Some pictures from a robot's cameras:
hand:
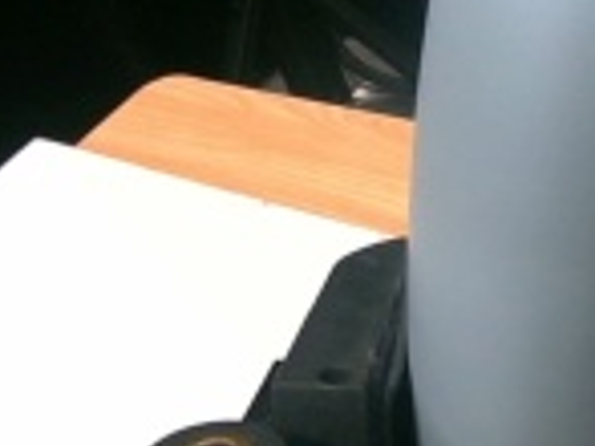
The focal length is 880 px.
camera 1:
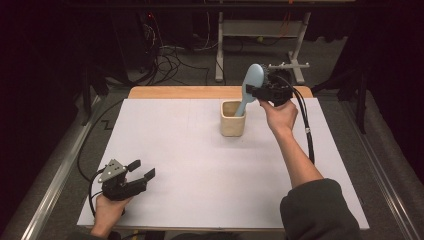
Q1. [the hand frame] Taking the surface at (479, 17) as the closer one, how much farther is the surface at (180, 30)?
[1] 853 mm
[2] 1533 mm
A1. 2

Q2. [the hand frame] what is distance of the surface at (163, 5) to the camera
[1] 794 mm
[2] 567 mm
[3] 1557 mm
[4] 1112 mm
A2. 3

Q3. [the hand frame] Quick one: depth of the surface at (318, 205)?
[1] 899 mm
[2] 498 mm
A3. 2

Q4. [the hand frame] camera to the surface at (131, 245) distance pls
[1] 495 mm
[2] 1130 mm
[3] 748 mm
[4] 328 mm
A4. 1

